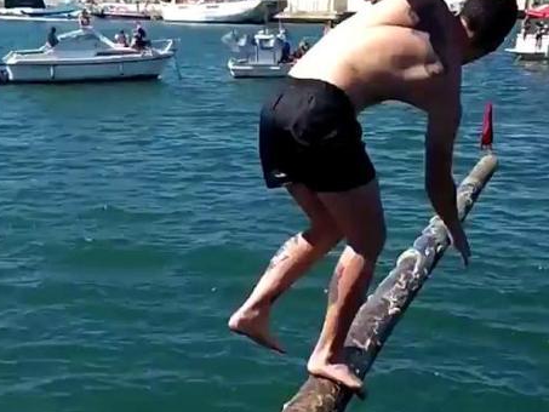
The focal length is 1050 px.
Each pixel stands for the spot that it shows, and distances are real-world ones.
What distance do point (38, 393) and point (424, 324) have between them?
4.91 metres

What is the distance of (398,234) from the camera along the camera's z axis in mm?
18131

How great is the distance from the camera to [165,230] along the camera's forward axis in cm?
1855

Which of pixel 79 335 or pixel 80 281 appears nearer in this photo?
pixel 79 335

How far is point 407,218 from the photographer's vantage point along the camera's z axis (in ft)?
63.9

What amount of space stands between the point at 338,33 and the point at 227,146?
26088 millimetres

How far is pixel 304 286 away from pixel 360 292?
1018cm

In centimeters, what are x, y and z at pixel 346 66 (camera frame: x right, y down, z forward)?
(27, -52, 390)

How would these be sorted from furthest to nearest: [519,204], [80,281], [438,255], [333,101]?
[519,204], [80,281], [438,255], [333,101]

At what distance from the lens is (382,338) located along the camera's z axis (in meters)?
4.63

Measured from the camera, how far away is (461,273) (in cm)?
1539

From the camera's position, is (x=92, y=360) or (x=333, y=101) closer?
(x=333, y=101)

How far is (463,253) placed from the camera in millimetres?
4715

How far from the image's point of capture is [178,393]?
36.5 feet

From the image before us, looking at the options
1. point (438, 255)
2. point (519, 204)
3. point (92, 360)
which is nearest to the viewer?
point (438, 255)

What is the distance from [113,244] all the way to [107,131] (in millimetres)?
16065

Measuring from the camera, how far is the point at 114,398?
11016 millimetres

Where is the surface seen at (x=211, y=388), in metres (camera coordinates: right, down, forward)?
(-0.67, 1.95, 11.21)

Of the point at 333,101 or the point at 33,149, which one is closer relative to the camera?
the point at 333,101

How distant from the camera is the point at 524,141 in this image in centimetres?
3089

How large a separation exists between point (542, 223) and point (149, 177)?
31.1ft

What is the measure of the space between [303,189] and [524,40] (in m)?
56.0

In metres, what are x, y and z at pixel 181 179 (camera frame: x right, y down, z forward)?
(-2.17, -0.61, 24.25)
